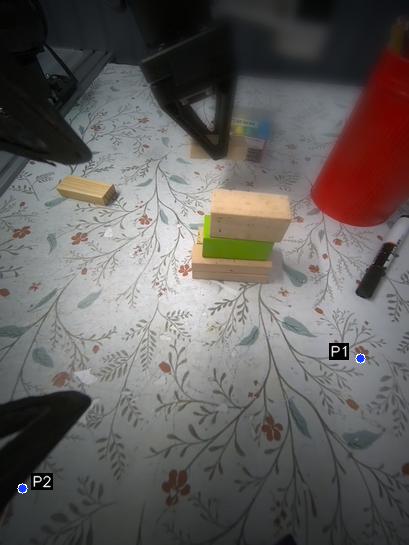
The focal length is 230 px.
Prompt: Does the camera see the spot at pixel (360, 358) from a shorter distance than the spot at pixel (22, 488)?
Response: no

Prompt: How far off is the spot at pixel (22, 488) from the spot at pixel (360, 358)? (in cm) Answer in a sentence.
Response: Measured point to point, the spot at pixel (360, 358) and the spot at pixel (22, 488) are 26.6 cm apart.

